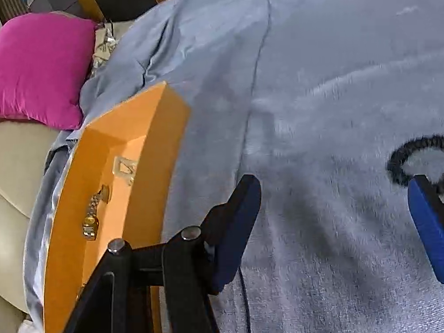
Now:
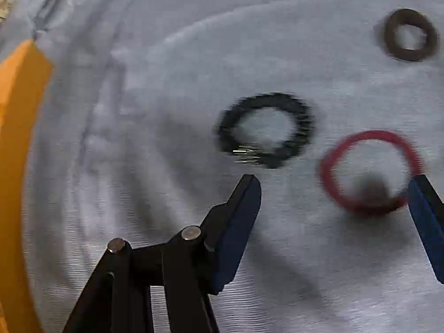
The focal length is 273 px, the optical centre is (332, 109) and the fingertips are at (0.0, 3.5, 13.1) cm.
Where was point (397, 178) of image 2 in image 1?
out of view
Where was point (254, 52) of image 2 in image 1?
[404, 102]
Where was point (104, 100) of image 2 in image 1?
[253, 143]
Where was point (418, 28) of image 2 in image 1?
out of view
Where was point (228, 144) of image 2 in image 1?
[402, 179]
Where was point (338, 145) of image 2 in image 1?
out of view
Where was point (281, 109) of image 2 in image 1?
[441, 148]
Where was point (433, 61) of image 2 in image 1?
out of view
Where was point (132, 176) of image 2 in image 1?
[301, 208]
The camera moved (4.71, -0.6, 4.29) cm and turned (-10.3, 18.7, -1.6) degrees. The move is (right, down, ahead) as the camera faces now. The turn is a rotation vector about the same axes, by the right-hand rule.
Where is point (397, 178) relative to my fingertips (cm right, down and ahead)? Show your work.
Match in image 1: out of view, so can't triangulate
Depth by eye ~ 14.6 cm
Right of the camera ~ 3.7 cm
Down from the camera ~ 3.9 cm
Offset = (right, down, depth) - fingertips = (3.7, 3.9, 14.6) - (0.0, 3.5, 13.1) = (3.7, 0.4, 1.5) cm
Would closing now pinch that exact spot? maybe
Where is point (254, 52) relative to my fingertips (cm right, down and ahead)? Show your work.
Match in image 1: (404, 102)
Lens distortion: too large to triangulate
Depth by eye ~ 20.1 cm
Right of the camera ~ -6.0 cm
Down from the camera ~ -4.4 cm
Offset = (right, down, depth) - fingertips = (-6.0, -4.4, 20.1) - (0.0, 3.5, 13.1) = (-6.0, -7.9, 7.0) cm
Would closing now pinch that exact spot? no
